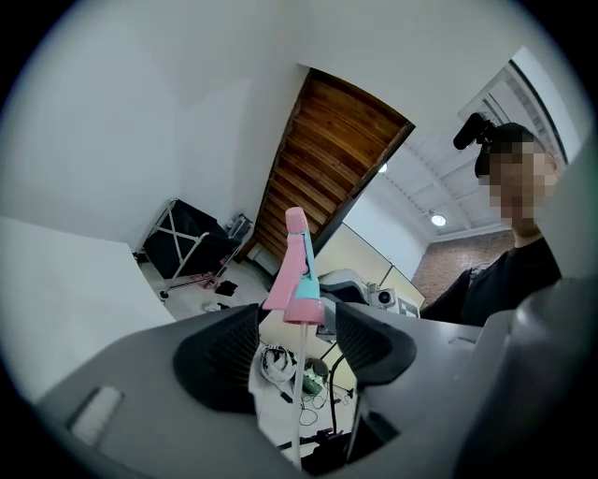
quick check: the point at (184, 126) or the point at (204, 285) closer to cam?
Between the point at (204, 285) and the point at (184, 126), the nearer to the camera turns out to be the point at (184, 126).

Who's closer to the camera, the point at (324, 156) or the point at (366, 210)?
In this photo, of the point at (324, 156) and the point at (366, 210), the one closer to the camera is the point at (324, 156).

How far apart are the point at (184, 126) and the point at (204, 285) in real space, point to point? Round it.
Taking depth into account, the point at (184, 126) and the point at (204, 285) are 1.7 meters apart.

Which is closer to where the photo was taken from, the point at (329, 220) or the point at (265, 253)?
Checking the point at (329, 220) against the point at (265, 253), the one with less depth is the point at (329, 220).

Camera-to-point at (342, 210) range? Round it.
From the look of it, the point at (342, 210) is 1.8 meters from the camera.

